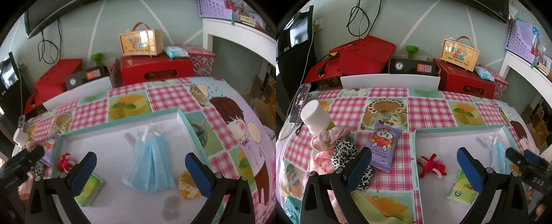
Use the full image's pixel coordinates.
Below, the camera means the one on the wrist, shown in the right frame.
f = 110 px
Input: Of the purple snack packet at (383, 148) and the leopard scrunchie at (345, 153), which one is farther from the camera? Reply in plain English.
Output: Comparing the leopard scrunchie at (345, 153) with the purple snack packet at (383, 148), the object at greater depth is the purple snack packet.
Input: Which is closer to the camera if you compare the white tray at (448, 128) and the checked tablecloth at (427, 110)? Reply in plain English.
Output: Depth-wise, of the white tray at (448, 128) and the checked tablecloth at (427, 110), the nearer is the white tray.
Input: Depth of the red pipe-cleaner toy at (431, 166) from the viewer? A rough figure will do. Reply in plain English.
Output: Along the camera's viewing axis, the red pipe-cleaner toy at (431, 166) is 160 mm out.
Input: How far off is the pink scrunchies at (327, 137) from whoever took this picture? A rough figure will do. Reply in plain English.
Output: By my estimate, the pink scrunchies at (327, 137) are 139 mm from the camera.
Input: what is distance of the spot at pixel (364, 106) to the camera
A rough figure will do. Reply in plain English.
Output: The z-distance from the camera to the spot at pixel (364, 106) is 272 mm.
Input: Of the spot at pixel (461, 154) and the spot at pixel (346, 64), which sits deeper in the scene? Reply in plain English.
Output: When the spot at pixel (461, 154) and the spot at pixel (346, 64) are compared by camera distance, the farther is the spot at pixel (346, 64).
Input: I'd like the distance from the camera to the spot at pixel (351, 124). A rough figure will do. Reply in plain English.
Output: In camera coordinates, the spot at pixel (351, 124) has a depth of 230 mm.
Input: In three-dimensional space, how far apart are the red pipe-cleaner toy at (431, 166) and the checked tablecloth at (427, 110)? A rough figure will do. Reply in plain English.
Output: Measured point to point, the red pipe-cleaner toy at (431, 166) and the checked tablecloth at (427, 110) are 165 mm apart.
